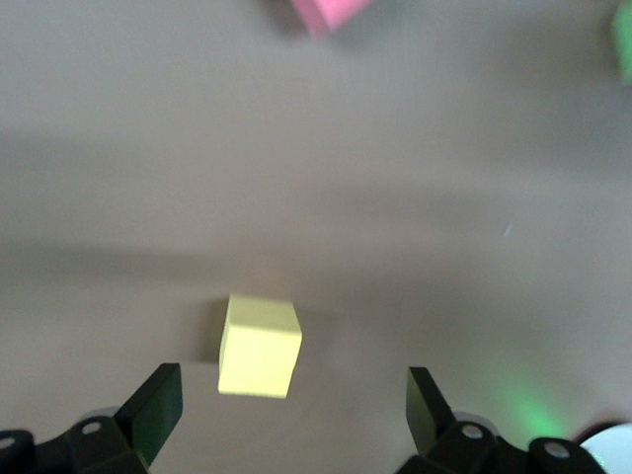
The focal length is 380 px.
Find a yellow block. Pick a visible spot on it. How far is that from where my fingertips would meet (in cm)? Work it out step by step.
Where the fingertips would meet: at (295, 385), depth ≈ 16.4 cm
Yellow block: at (258, 347), depth ≈ 30.6 cm
Forward = object depth - fingertip depth = 30.6 - 16.4 = 14.2 cm
Right of the fingertips ≈ -3.8 cm
Down from the fingertips ≈ 2.2 cm
Straight-line distance = sqrt(forward^2 + right^2 + down^2) = sqrt(14.2^2 + (-3.8)^2 + 2.2^2) = 14.9 cm
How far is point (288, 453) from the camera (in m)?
0.444
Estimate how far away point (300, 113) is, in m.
0.304
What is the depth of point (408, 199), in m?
0.351
